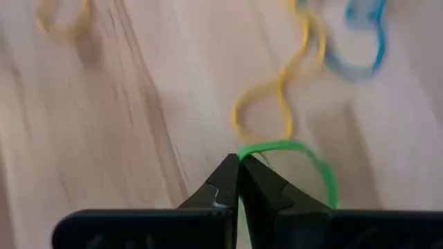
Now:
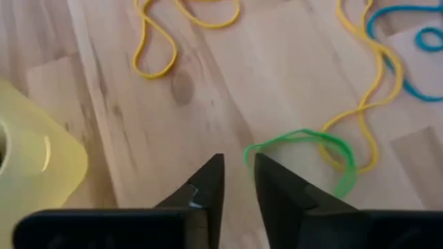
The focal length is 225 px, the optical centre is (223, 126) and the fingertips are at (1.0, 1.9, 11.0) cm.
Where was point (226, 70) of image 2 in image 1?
[142, 33]
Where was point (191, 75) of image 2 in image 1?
[101, 34]
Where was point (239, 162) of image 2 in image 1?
[144, 133]
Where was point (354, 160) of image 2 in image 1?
[267, 134]
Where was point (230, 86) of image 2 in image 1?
[145, 51]
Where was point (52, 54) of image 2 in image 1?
out of view
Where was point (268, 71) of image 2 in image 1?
[188, 37]
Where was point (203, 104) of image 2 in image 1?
[113, 70]
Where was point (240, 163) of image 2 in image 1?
[145, 134]
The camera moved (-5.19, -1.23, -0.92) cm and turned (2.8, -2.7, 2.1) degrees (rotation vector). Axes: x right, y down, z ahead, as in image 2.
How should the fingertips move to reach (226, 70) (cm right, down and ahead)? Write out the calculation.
In image 1: (142, 33)
Lens distortion: small
Without the rotation = (142, 33) rotated by (-2.8, 2.7, -2.1) degrees = (152, 50)
Parallax in x = 152 - 226 = -74 px
Pixels from centre = 152 - 223 = -71 px
Depth = (focal length * move right - pixels from centre * move ahead) / parallax = (225 * (-5.19) - (-71) * (-0.92)) / (-74) = (-1167.75 - 65.32) / (-74) = -1233.07 / (-74) = 16.7 cm
Right of the camera = (x - centre x) * depth / focal length = (226 - 223) * 16.7 / 225 = 0.2 cm
Down from the camera = (y - centre y) * depth / focal length = (70 - 126) * 16.7 / 225 = -4.2 cm
From the fingertips = (right, down, depth) - fingertips = (0.2, -4.2, 16.7) - (1.0, 1.9, 11.0) = (-0.8, -6.1, 5.7) cm
Between the fingers? no
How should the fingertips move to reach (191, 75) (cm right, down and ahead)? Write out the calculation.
In image 1: (101, 34)
Lens distortion: small
Without the rotation = (101, 34) rotated by (-2.8, 2.7, -2.1) degrees = (113, 53)
Parallax in x = 113 - 191 = -78 px
Pixels from centre = 113 - 223 = -110 px
Depth = (focal length * move right - pixels from centre * move ahead) / parallax = (225 * (-5.19) - (-110) * (-0.92)) / (-78) = (-1167.75 - 101.2) / (-78) = -1268.95 / (-78) = 16.3 cm
Right of the camera = (x - centre x) * depth / focal length = (191 - 223) * 16.3 / 225 = -2.3 cm
Down from the camera = (y - centre y) * depth / focal length = (75 - 126) * 16.3 / 225 = -3.7 cm
From the fingertips = (right, down, depth) - fingertips = (-2.3, -3.7, 16.3) - (1.0, 1.9, 11.0) = (-3.3, -5.6, 5.3) cm
Between the fingers? no
